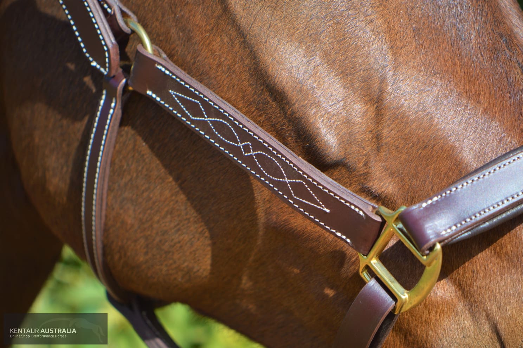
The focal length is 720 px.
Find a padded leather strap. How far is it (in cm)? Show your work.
Location: (257, 152)
Edge pixels: (135, 60), (376, 238)
Size in pixels = √((376 - 135)² + (238 - 60)²) = 300 px
True size ≈ 18.3 cm
Depth = focal length × true size / size in pixels = 720 × 18.3 / 300 = 43.9 cm
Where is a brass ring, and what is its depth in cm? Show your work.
Location: (140, 33)
Edge pixels: (127, 18), (154, 53)
Size in pixels = √((154 - 127)² + (53 - 18)²) = 44 px
True size ≈ 2.8 cm
Depth = focal length × true size / size in pixels = 720 × 2.8 / 44 = 45.8 cm
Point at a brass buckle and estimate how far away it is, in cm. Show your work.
Location: (388, 278)
Edge pixels: (378, 210), (420, 302)
Size in pixels = √((420 - 378)² + (302 - 210)²) = 101 px
True size ≈ 5.9 cm
Depth = focal length × true size / size in pixels = 720 × 5.9 / 101 = 42.1 cm
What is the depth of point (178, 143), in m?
0.473
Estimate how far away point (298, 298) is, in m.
0.469
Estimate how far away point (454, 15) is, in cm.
43.2
